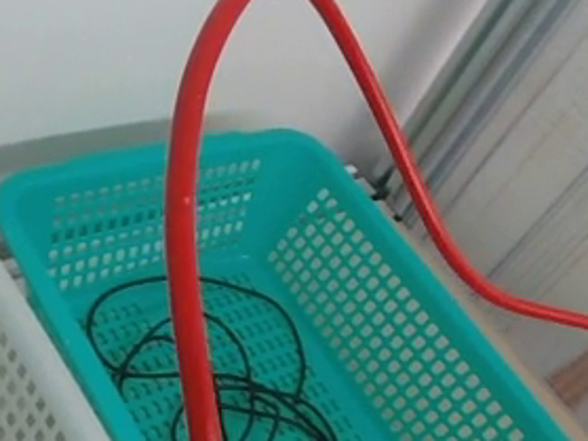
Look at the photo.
Is distance camera to the spot at x=264, y=254 smaller than 1 metre? Yes
So how far away from us is the spot at x=234, y=77 in this picture in m? Number only. 0.640
Depth order question: does the spot at x=315, y=106 come after the spot at x=20, y=136 going away from the camera? Yes
What's the length of the vector from the spot at x=152, y=74 to the spot at x=224, y=283 in m? Number only. 0.163
Under 1.5 metres from the camera, the spot at x=224, y=283? Yes
In three-dimensional space, how far apart are the spot at x=116, y=414 and the spot at x=264, y=254 in m? Number only. 0.272
